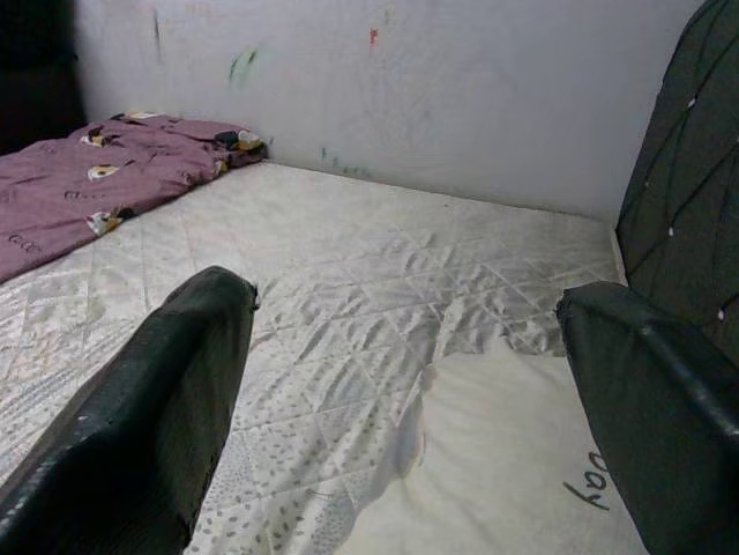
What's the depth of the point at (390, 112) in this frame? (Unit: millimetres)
I'd estimate 1288 millimetres.

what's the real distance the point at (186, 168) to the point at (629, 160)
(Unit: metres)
That's roughly 1.130 metres.

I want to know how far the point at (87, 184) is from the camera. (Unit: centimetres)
Roughly 120.1 centimetres from the viewpoint.

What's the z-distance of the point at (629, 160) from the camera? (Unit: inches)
I'd say 43.3 inches.

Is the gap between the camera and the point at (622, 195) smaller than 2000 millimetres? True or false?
true

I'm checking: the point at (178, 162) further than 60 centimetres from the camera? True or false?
true

